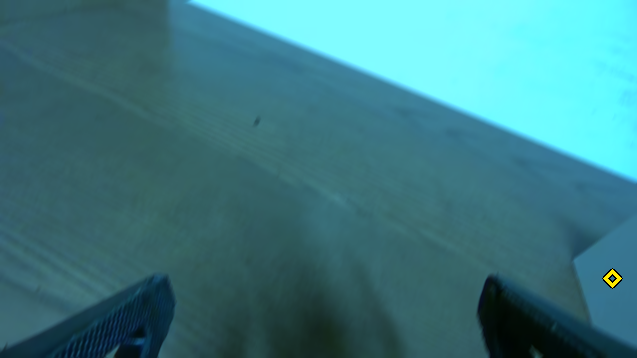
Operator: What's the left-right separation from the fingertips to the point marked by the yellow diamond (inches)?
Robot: right 10.6 in
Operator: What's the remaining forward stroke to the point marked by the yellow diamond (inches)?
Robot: around 6.1 in
